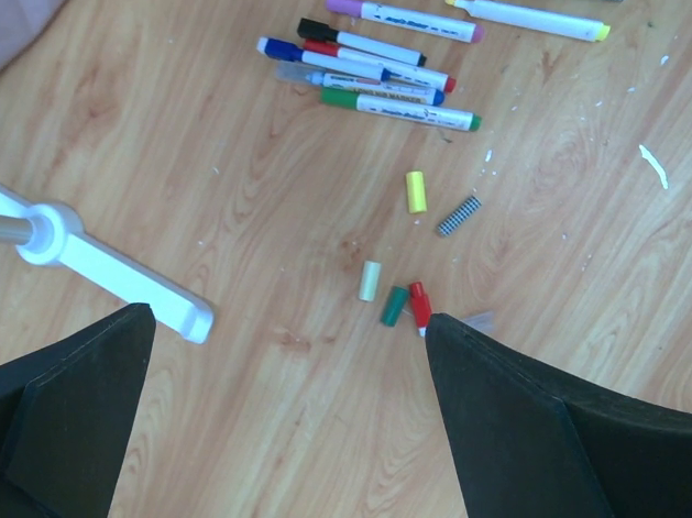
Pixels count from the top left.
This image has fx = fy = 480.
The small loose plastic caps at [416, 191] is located 237 mm from the end effector's fingertips.
